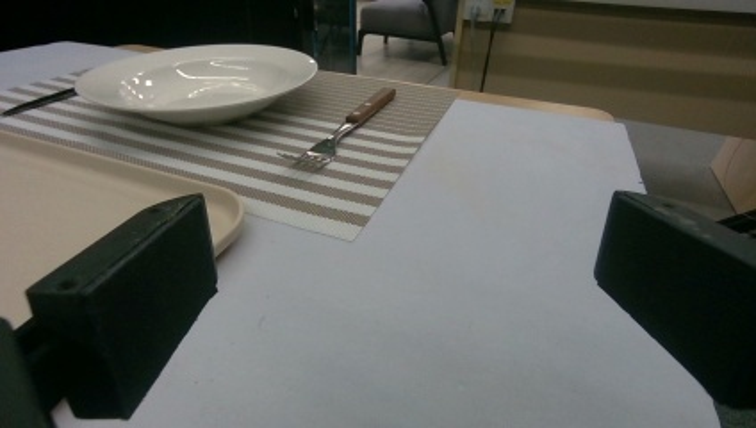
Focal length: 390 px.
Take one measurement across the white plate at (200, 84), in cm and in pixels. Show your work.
Real size ≈ 18.9 cm
Opposite edges: (83, 97), (314, 74)
Size in the image = sqrt((314 - 83)^2 + (97 - 74)^2) = 232 px
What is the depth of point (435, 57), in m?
3.518
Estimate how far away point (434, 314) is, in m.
0.178
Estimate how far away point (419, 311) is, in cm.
18.0
